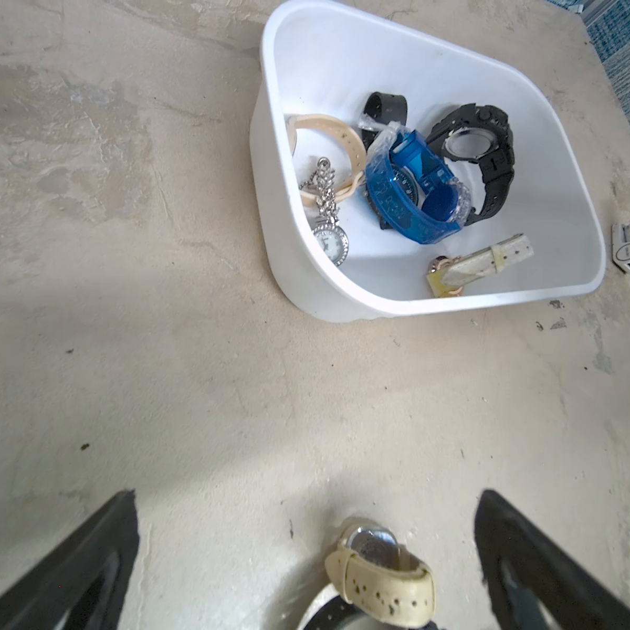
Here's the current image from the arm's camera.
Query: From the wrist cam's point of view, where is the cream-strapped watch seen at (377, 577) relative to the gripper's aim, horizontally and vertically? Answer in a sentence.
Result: Slide 1.1 inches to the right and 2.5 inches down.
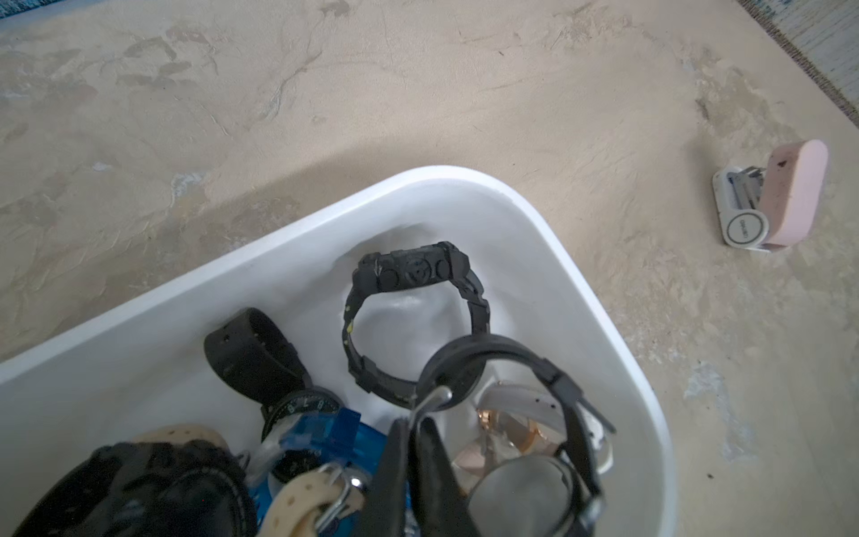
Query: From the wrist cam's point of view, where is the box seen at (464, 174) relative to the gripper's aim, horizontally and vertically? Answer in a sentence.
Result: Slide 0.8 inches to the right and 2.4 inches up.
